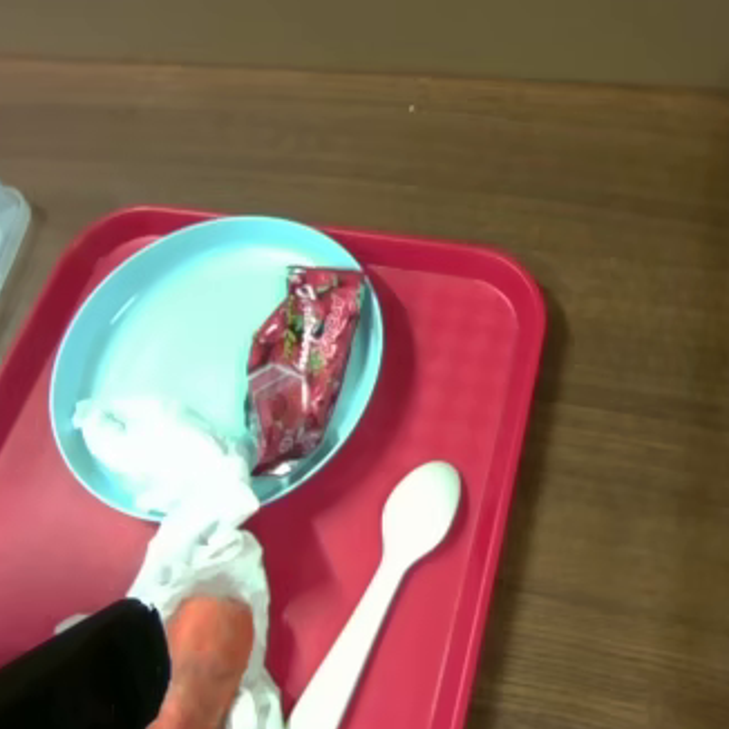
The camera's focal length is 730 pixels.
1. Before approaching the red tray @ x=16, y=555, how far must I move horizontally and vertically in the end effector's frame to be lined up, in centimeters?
left 23.0 and down 17.0
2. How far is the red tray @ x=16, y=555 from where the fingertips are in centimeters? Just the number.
36.3
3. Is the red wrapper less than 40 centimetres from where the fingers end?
yes
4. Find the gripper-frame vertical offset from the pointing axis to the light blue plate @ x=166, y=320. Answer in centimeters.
down 7.8
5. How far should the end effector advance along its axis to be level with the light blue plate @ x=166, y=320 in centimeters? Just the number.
32.4
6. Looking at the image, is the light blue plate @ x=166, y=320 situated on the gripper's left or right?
left
